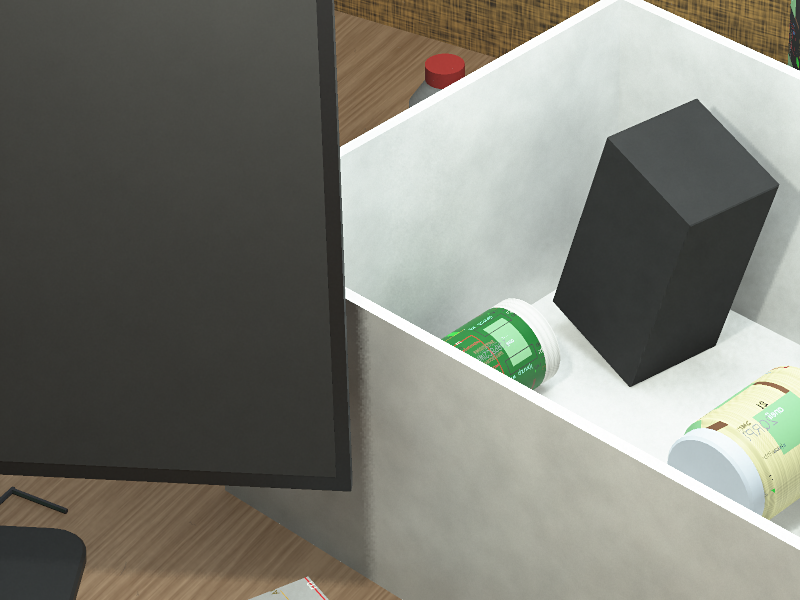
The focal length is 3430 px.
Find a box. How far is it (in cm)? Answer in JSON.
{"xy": [664, 241], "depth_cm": 231.0}
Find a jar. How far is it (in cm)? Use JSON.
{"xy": [749, 445], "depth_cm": 223.1}
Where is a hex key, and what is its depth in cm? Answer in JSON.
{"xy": [32, 499], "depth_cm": 232.2}
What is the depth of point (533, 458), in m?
2.062
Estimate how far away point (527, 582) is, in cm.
212.3
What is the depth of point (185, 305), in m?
2.058
